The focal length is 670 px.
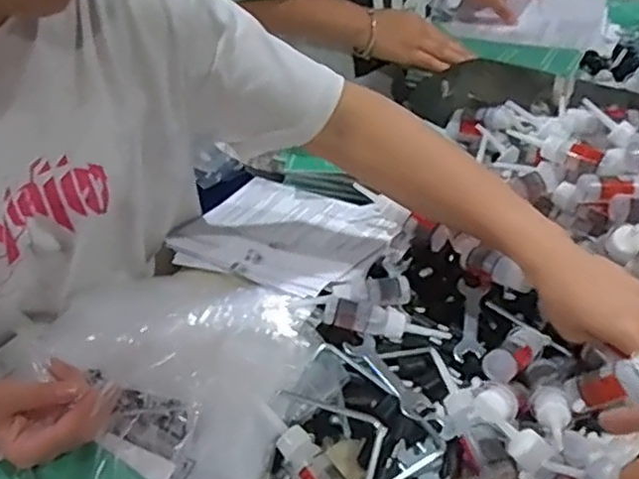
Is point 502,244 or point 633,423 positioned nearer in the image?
point 633,423

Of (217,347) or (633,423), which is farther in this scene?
(217,347)

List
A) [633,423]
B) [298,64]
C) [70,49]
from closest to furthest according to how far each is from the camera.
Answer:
[633,423] < [70,49] < [298,64]

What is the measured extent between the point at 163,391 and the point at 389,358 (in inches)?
7.63

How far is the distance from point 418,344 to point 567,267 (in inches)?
5.49

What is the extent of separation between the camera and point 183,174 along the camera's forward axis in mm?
676

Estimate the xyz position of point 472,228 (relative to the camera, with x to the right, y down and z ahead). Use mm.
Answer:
(131, -10, 589)

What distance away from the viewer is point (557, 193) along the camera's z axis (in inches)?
26.37

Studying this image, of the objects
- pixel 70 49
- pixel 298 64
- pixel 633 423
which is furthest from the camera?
pixel 298 64

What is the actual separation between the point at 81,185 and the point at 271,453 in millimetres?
277

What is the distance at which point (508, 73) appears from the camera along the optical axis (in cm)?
79.8

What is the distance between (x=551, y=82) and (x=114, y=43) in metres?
0.488

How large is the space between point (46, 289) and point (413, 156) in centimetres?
36.8

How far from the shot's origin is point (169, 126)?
604mm

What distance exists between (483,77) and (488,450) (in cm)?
47.8

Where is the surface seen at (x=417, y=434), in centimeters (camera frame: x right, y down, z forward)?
(7.4, 15.1, 52.5)

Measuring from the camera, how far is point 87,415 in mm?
473

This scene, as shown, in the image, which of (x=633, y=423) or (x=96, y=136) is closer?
(x=633, y=423)

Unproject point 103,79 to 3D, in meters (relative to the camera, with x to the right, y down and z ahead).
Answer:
(-0.187, -0.138, 0.567)

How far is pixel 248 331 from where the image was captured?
0.587 metres

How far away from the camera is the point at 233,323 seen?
59.8 cm

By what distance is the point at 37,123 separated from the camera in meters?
0.552

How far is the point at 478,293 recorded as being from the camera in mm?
635
